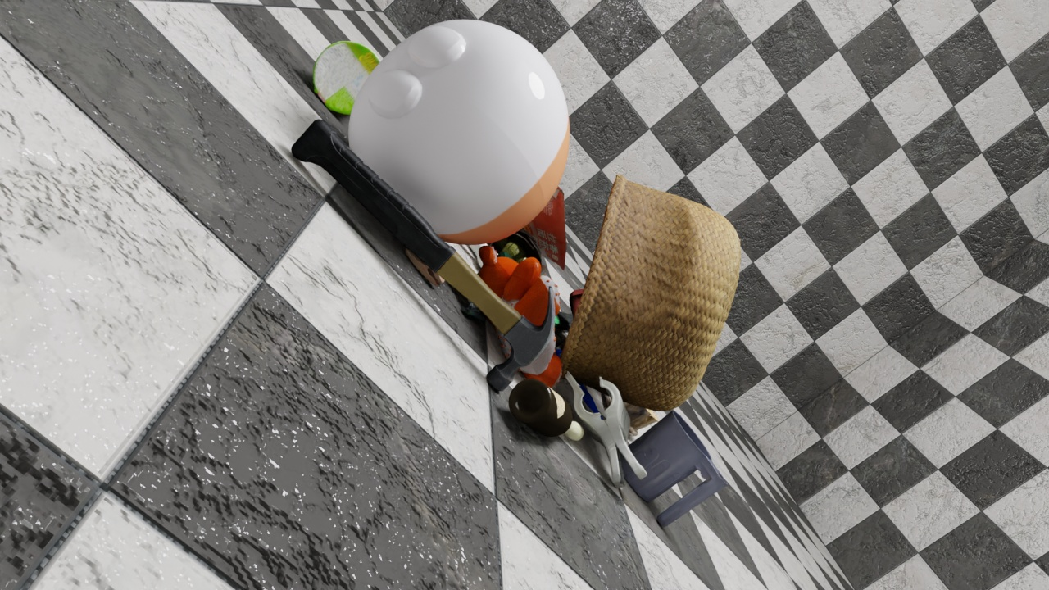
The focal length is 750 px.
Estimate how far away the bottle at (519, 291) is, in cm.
107.1
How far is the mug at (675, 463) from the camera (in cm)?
101.4
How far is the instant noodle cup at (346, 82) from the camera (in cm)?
108.4
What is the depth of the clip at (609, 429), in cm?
94.4
